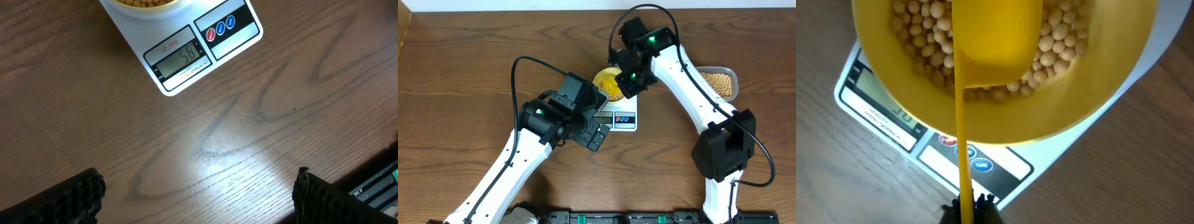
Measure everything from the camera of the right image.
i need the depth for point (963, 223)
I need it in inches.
about 3.2 in
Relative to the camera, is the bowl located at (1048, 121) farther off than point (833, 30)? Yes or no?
no
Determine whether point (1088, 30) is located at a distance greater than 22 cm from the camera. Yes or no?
no
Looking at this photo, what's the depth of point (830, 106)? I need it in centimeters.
about 23.9 cm
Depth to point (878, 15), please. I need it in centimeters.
about 14.1 cm
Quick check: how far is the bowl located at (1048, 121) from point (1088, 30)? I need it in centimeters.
about 5.0 cm
